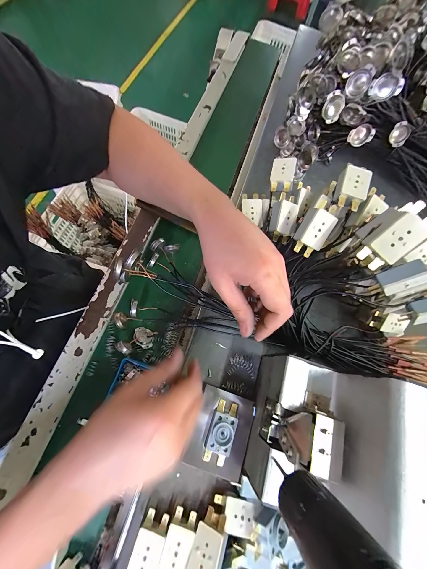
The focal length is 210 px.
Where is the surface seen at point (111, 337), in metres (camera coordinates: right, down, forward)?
(-0.147, 0.077, 0.304)

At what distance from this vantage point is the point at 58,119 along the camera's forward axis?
206 millimetres

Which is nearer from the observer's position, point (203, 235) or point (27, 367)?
point (203, 235)

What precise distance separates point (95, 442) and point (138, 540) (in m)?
0.129

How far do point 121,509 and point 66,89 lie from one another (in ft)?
1.512

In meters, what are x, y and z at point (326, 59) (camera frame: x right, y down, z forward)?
(0.183, -0.364, 0.340)

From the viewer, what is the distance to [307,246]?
23.3 centimetres

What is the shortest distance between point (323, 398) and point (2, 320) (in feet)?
1.161

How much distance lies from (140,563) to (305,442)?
0.193 metres

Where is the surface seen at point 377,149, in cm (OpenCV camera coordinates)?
(30.6, -25.2, 39.3)

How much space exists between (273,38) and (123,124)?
1039 mm

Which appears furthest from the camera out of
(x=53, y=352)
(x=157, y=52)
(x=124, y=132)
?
(x=157, y=52)

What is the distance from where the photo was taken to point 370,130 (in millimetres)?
312

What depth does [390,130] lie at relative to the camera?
37.7 cm

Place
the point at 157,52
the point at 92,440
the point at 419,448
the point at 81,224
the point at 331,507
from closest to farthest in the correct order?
the point at 331,507 < the point at 419,448 < the point at 92,440 < the point at 81,224 < the point at 157,52

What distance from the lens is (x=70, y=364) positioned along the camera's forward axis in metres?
0.291

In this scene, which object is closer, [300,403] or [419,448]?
[419,448]

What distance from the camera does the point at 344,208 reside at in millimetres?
260

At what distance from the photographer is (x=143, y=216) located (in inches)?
14.86

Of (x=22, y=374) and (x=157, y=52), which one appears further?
(x=157, y=52)

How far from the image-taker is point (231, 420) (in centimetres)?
23.7

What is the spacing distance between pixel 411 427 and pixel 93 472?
23.2 cm

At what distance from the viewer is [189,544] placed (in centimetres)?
20.4
